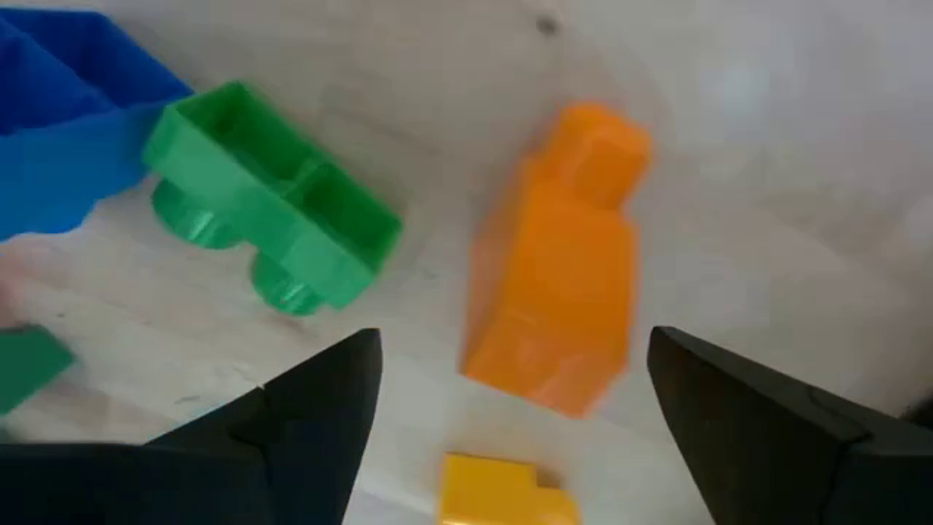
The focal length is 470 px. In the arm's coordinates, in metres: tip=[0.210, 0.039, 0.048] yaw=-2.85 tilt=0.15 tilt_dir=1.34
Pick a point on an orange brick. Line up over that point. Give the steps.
Orange brick: at (561, 263)
Going straight down, the gripper lands at: (514, 346)
Error right in the image ≈ 0.010 m
Error up in the image ≈ 0.016 m
Image right, in the arm's axes = (cos(yaw), sin(yaw)) = (cos(-2.85), sin(-2.85)) = (-0.958, -0.287)
Image up, in the arm's axes = (-sin(yaw), cos(yaw)) = (0.287, -0.958)
Move = error right × image right + error up × image up = 0.010 × (-0.958, -0.287) + 0.016 × (0.287, -0.958) = (-0.005, -0.018) m
Goal = tip + move = (0.210, 0.039) + (-0.005, -0.018) = (0.205, 0.021) m
Length of the move = √((-0.005)² + (-0.018)²) = 0.019 m
Lined up to begin with (within 0.02 m)? 0.019 < 0.02, so yes
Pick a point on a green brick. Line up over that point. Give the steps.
Green brick: at (270, 218)
Going straight down, the gripper lands at: (514, 346)
Error right in the image ≈ -0.065 m
Error up in the image ≈ 0.021 m
Image right, in the arm's axes = (cos(yaw), sin(yaw)) = (cos(-2.85), sin(-2.85)) = (-0.958, -0.287)
Image up, in the arm's axes = (-sin(yaw), cos(yaw)) = (0.287, -0.958)
Move = error right × image right + error up × image up = -0.065 × (-0.958, -0.287) + 0.021 × (0.287, -0.958) = (0.068, -0.001) m
Goal = tip + move = (0.210, 0.039) + (0.068, -0.001) = (0.278, 0.038) m
Length of the move = √(0.068² + (-0.001)²) = 0.068 m
Lined up to begin with (within 0.02 m)? 0.068 ≥ 0.02, so no
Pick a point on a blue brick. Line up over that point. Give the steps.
Blue brick: at (66, 124)
Going straight down, the gripper lands at: (514, 346)
Error right in the image ≈ -0.102 m
Error up in the image ≈ 0.046 m
Image right, in the arm's axes = (cos(yaw), sin(yaw)) = (cos(-2.85), sin(-2.85)) = (-0.958, -0.287)
Image up, in the arm's axes = (-sin(yaw), cos(yaw)) = (0.287, -0.958)
Move = error right × image right + error up × image up = -0.102 × (-0.958, -0.287) + 0.046 × (0.287, -0.958) = (0.111, -0.015) m
Goal = tip + move = (0.210, 0.039) + (0.111, -0.015) = (0.321, 0.024) m
Length of the move = √(0.111² + (-0.015)²) = 0.112 m
Lined up to begin with (within 0.02 m)? 0.112 ≥ 0.02, so no
